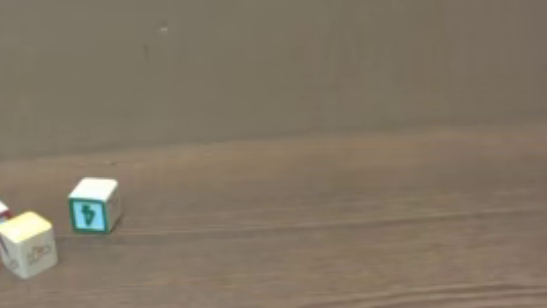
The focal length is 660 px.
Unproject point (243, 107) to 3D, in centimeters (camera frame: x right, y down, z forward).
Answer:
(-3.0, -4.4, 63.1)

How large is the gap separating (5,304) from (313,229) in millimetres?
223

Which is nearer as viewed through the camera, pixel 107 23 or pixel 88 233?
pixel 88 233

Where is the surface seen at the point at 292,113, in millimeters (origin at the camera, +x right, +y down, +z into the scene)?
(16, -39, 644)

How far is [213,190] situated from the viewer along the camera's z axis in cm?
54.7

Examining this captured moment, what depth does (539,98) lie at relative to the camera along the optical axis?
0.68 m

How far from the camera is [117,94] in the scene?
23.73 inches

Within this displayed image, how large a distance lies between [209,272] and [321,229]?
9.5cm

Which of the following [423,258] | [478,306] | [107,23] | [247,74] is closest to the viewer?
[478,306]

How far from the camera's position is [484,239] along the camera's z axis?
0.48 metres

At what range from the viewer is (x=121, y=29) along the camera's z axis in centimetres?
57.8

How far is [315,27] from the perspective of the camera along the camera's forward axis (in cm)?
61.1

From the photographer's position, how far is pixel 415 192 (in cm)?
54.7

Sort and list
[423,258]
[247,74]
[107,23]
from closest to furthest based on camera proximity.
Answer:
[423,258], [107,23], [247,74]

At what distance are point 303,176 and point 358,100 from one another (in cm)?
11.9

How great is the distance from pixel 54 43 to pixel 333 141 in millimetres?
272

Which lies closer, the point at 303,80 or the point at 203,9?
the point at 203,9

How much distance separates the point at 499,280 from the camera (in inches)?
17.28

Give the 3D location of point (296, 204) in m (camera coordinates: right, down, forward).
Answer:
(0.016, 0.040, 0.525)

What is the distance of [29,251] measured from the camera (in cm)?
42.7

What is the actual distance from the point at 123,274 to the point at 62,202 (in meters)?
0.12

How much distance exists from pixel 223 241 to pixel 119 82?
0.21m

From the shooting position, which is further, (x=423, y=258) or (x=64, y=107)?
(x=64, y=107)
